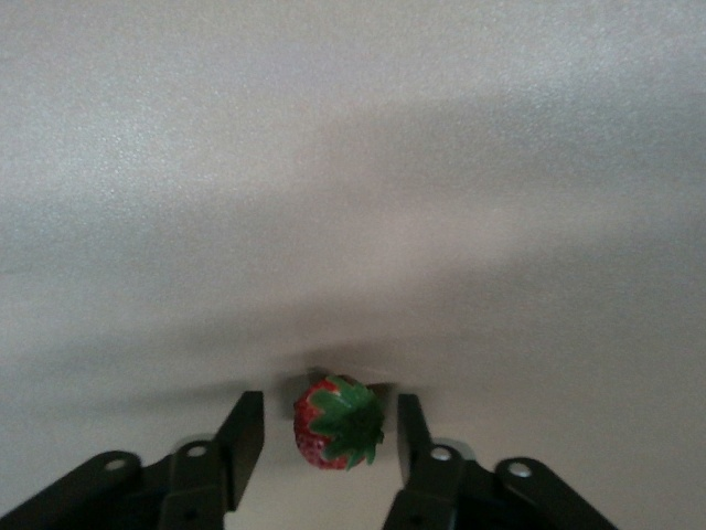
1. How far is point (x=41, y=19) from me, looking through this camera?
13.1cm
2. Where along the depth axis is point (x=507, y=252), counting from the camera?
14.7cm
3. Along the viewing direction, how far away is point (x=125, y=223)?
14.8cm
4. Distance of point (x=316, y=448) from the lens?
14.1cm
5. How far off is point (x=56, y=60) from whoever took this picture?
13.4cm
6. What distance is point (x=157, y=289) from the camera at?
15.5cm
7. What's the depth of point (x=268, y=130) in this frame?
13.8cm
